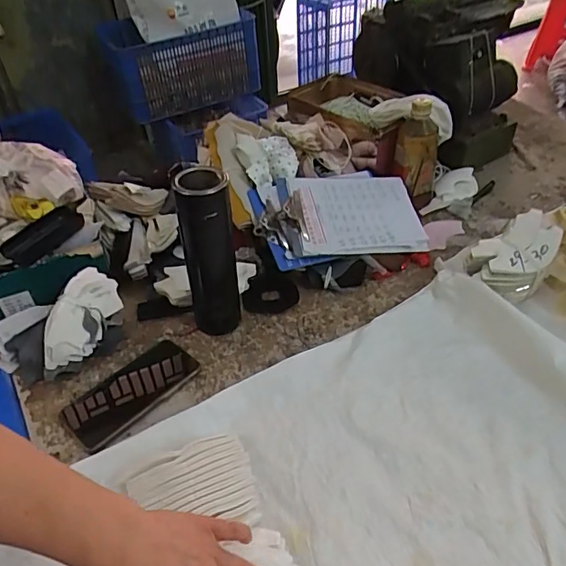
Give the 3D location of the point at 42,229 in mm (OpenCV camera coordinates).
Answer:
(-330, -74, 684)

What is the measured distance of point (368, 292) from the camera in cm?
74.6

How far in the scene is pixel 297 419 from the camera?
575mm

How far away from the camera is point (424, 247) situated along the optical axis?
0.796 metres

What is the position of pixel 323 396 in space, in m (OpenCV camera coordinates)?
(0.049, 0.135, 0.593)

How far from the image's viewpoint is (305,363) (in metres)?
0.625

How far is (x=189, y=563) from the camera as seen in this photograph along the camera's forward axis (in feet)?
1.251

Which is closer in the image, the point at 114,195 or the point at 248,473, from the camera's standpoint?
the point at 248,473

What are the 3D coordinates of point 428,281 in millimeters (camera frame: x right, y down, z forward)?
(221, -2, 760)

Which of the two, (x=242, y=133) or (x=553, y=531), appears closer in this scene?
(x=553, y=531)

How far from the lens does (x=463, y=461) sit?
0.539m

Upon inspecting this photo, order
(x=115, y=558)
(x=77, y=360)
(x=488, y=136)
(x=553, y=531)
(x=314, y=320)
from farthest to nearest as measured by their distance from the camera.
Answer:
1. (x=488, y=136)
2. (x=314, y=320)
3. (x=77, y=360)
4. (x=553, y=531)
5. (x=115, y=558)

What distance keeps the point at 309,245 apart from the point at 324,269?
0.044 meters

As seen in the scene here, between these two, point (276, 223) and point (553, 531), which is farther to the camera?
point (276, 223)

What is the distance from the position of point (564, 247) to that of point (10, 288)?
2.565 feet

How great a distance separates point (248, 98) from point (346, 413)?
235.9 cm

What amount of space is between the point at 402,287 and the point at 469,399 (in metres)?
0.212

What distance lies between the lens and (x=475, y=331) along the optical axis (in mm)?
656

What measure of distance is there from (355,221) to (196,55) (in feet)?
6.227

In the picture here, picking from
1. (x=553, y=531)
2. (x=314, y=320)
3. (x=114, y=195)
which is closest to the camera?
(x=553, y=531)

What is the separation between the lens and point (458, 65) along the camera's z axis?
92.6 cm

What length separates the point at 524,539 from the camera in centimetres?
47.8

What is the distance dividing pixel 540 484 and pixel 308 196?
19.84 inches
